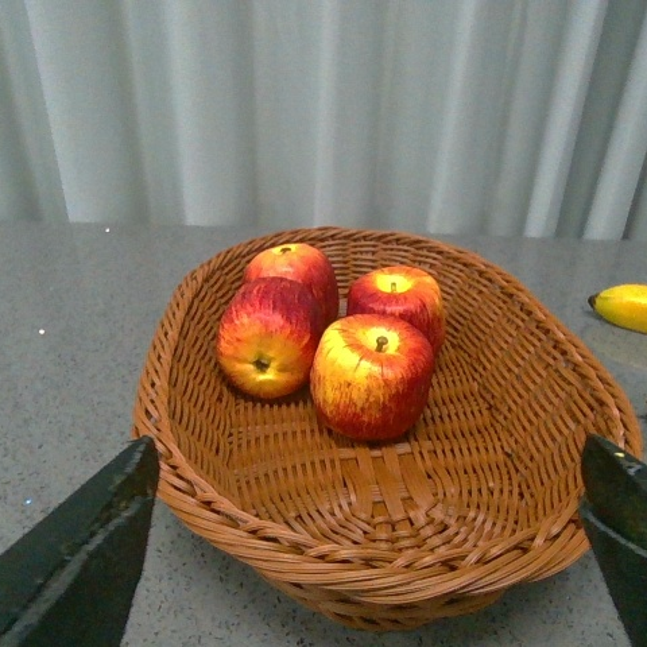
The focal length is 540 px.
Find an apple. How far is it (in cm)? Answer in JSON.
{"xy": [374, 363], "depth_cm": 27.9}
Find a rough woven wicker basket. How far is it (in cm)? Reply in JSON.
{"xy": [407, 533], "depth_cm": 25.4}
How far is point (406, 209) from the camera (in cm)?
68.8
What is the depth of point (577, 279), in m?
0.55
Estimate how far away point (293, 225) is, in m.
0.70
